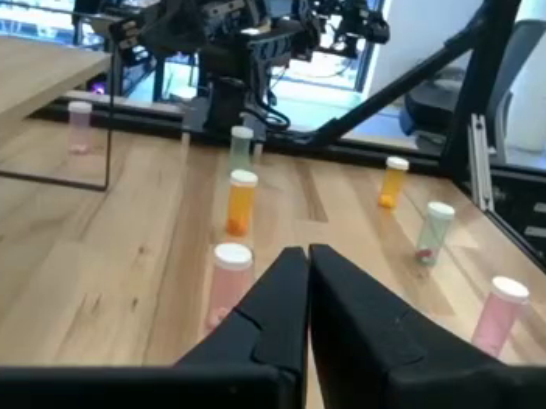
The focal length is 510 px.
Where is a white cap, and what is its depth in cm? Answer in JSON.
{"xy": [234, 255], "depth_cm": 34.7}
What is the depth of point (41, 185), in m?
0.535
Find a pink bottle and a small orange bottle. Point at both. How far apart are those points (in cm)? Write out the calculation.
Pink bottle: at (507, 299), depth ≈ 36.7 cm
Small orange bottle: at (241, 178), depth ≈ 49.0 cm
Difference in the image plane ≈ 21.8 cm
Depth difference = 49.0 − 36.7 = 12.3 cm
Straight-line distance = √(difference in the image plane² + depth difference²) = √(21.8² + 12.3²) = 25.0 cm
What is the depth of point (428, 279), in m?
0.491
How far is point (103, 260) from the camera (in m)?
0.423
